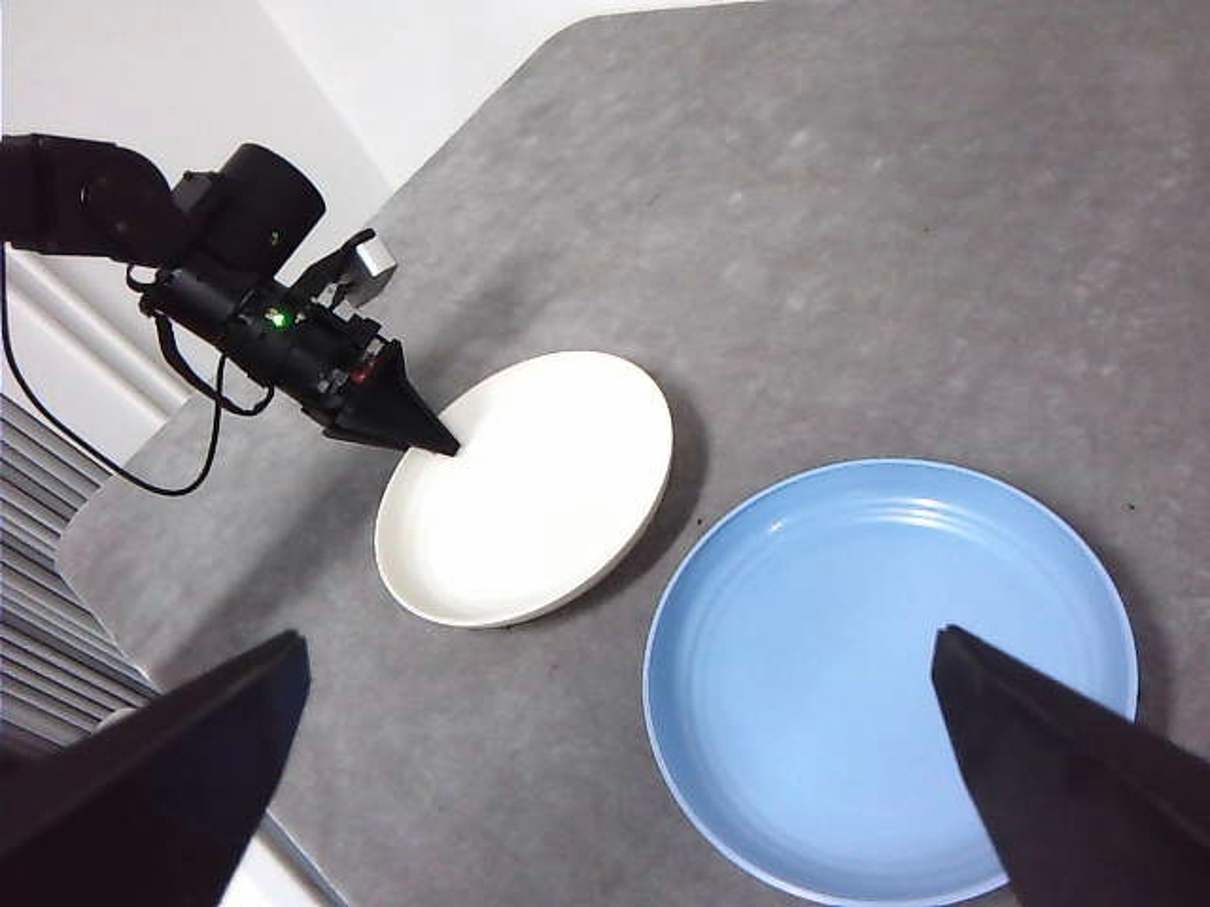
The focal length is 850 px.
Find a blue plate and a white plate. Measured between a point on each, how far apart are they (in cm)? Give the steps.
Blue plate: at (889, 669), depth ≈ 37.1 cm
White plate: at (539, 482), depth ≈ 52.1 cm
Offset across the image ≈ 18.2 cm
Depth offset = 52.1 − 37.1 = 15.0 cm
Distance = √(offset across the image² + depth offset²) = √(18.2² + 15.0²) = 23.6 cm
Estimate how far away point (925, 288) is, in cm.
50.1
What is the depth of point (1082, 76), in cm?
55.4
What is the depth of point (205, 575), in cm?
61.8
